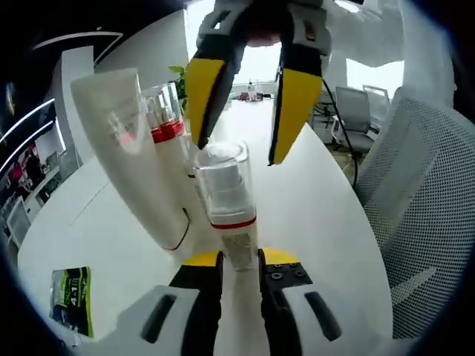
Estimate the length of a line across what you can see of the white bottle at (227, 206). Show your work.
Actual span ≈ 2.5 cm
Edges: (206, 209), (254, 203)
Span in pixels = √((254 - 206)² + (209 - 203)²) = 48 px
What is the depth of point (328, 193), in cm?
20.9
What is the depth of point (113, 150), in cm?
6.8
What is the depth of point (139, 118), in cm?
8.8
